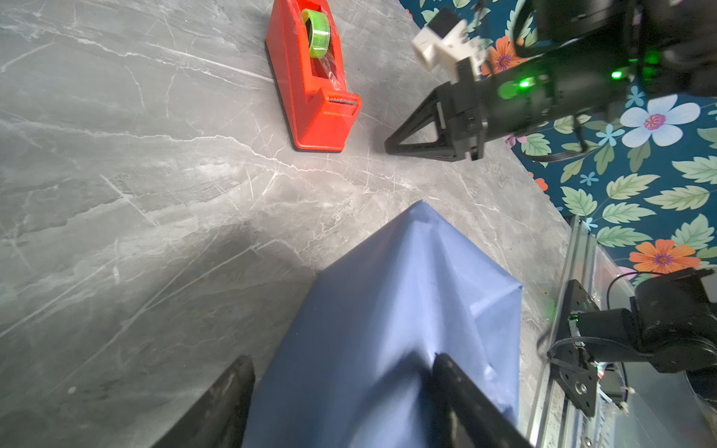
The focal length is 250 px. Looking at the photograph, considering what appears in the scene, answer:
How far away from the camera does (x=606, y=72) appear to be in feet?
0.647

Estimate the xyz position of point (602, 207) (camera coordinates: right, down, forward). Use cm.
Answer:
(56.7, -3.8, 54.8)

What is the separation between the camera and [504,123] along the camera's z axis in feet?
0.771

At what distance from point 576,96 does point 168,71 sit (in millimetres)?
363

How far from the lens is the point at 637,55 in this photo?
193mm

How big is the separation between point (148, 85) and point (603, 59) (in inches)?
14.93

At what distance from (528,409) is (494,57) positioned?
0.621 m

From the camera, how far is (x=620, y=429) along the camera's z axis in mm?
354

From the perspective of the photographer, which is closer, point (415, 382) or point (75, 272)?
point (415, 382)

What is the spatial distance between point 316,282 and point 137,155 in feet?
0.563

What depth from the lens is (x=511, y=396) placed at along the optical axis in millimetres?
100

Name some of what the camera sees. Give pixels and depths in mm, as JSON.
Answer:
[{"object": "paper", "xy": [391, 329], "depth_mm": 93}]

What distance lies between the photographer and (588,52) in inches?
7.89

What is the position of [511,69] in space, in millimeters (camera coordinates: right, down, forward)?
(154, -135, 230)

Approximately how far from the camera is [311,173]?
0.271m

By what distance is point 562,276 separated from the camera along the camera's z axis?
447mm

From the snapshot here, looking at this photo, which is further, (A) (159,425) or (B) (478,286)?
(A) (159,425)

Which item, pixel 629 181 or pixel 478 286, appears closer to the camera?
pixel 478 286
